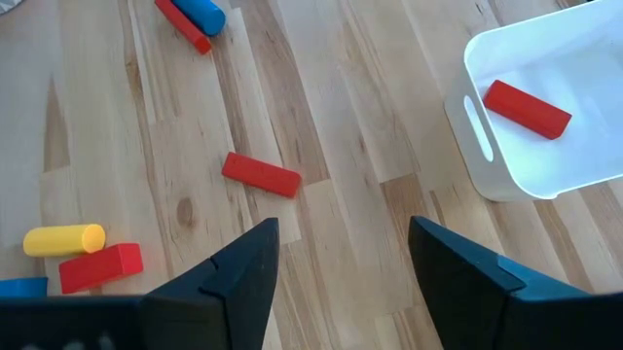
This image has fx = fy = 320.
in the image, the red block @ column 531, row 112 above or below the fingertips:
Above
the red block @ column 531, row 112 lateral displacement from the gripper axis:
Right 19.5 cm
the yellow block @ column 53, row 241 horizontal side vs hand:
Left
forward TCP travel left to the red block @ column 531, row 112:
20.8 cm
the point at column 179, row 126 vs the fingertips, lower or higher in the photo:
Higher
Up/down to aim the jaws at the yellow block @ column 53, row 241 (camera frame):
Down
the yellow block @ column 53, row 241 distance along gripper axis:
16.0 cm
